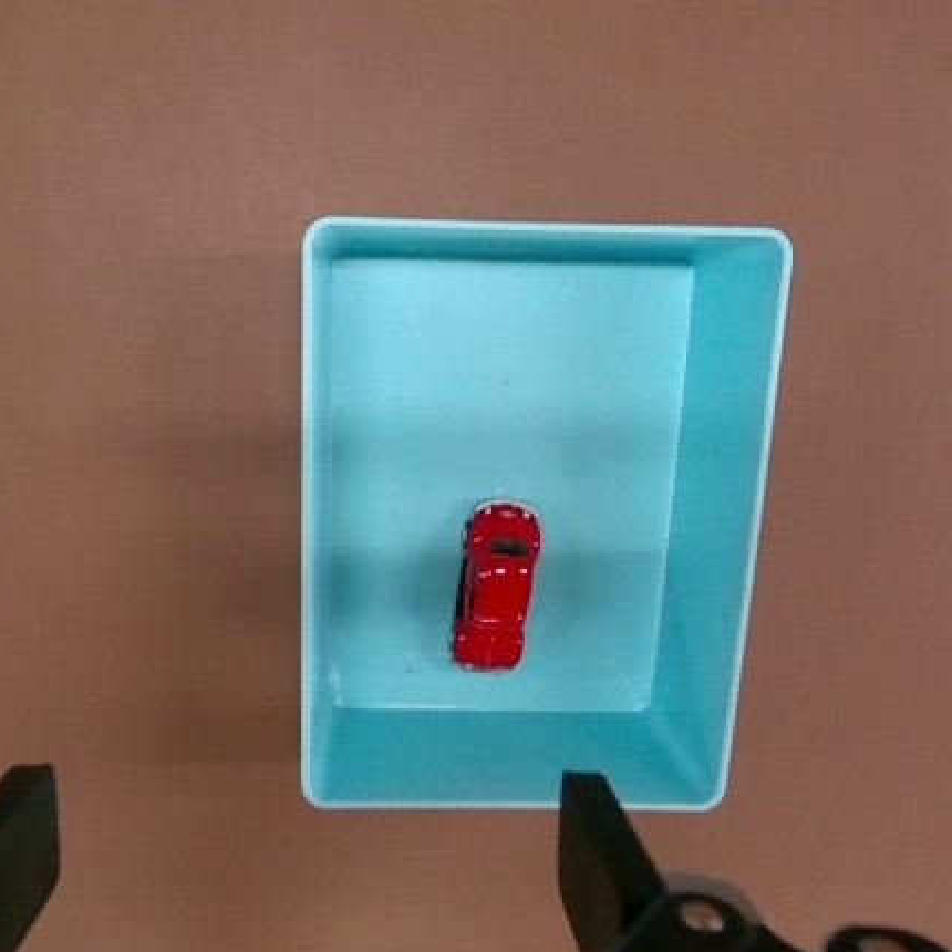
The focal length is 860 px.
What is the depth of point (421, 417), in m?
0.53
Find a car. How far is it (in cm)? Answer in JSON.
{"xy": [497, 590], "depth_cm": 49.9}
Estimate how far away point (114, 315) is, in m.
0.52
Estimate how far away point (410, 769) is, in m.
0.50
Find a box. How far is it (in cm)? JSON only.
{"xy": [722, 503], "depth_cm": 47.7}
